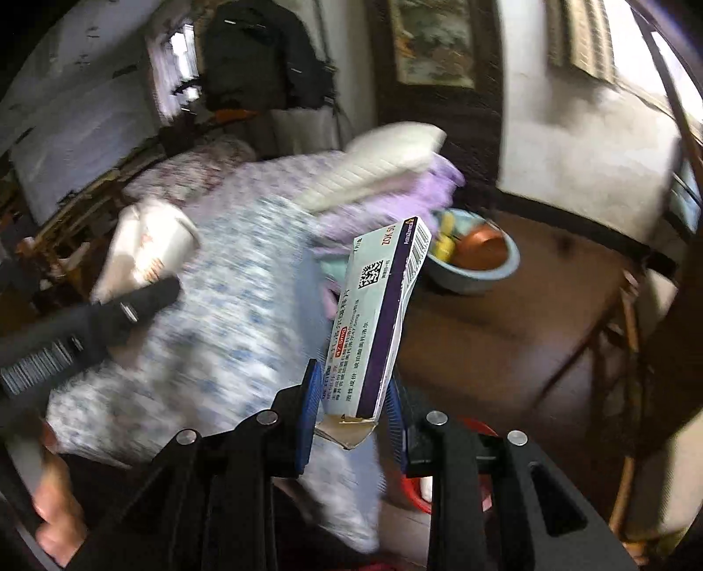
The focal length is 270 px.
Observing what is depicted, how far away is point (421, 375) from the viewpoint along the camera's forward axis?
2.478ft

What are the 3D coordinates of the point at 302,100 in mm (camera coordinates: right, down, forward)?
(-223, -893, 957)

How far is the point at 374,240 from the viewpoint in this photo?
0.136 m

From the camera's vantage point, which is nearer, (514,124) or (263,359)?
(263,359)

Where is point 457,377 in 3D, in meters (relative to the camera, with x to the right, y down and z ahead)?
(0.305, 0.227, 0.728)

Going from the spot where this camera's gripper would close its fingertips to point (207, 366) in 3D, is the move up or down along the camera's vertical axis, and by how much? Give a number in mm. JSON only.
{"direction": "down", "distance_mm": 34}

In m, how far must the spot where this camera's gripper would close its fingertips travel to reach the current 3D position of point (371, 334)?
0.032

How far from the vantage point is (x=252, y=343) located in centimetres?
26.8

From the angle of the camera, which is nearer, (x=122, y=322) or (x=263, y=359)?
(x=122, y=322)

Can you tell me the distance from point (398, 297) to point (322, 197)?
0.593 meters

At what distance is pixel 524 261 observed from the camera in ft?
3.331

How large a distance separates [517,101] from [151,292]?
1452 mm

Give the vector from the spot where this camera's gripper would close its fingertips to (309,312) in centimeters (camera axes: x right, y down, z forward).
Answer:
(-9.4, -0.8, 45.3)

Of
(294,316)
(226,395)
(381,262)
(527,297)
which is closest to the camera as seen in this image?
(381,262)

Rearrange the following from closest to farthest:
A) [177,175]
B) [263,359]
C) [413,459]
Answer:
[413,459] < [263,359] < [177,175]

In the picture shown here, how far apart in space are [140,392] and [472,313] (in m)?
0.927

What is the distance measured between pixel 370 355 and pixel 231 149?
178.4 cm

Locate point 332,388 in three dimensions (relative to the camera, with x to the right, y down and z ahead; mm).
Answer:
(-9, 38, 112)

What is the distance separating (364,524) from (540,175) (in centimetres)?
152.4

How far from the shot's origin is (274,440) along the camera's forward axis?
69 millimetres

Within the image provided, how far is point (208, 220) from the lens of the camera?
0.518 metres

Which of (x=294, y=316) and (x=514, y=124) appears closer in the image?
(x=294, y=316)

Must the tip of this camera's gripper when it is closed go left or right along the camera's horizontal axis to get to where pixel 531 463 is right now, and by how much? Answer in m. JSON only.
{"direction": "right", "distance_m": 0.047}

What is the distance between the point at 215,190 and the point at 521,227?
170.1 cm

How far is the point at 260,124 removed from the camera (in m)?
1.585

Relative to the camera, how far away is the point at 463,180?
3.517 ft

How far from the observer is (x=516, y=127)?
0.928m
